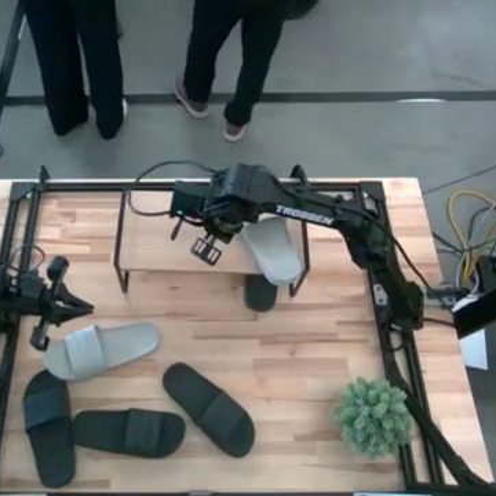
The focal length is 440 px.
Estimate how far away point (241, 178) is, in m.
0.68
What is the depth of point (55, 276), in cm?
89.8
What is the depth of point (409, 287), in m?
0.89
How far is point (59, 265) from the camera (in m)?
0.89
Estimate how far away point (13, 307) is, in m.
0.86
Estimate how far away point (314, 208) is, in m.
0.69
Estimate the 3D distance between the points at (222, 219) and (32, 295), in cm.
37.2
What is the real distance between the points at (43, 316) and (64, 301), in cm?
5.3
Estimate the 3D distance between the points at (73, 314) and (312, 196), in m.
0.50
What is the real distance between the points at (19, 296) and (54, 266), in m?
0.09
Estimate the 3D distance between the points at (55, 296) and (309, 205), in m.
0.52
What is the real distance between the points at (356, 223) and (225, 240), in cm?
26.0
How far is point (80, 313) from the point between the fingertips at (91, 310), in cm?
2.2
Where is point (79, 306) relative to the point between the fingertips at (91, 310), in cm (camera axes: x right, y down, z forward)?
-2.6, -0.8, 0.4
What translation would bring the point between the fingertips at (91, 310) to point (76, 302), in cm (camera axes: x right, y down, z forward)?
-2.9, -1.7, -0.5
